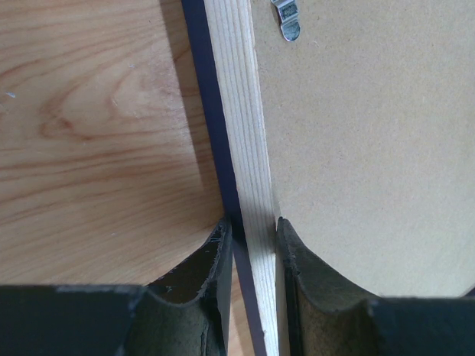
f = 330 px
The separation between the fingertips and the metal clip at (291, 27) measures 0.083 m.
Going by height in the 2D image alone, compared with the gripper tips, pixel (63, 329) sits lower.
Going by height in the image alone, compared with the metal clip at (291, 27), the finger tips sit lower.
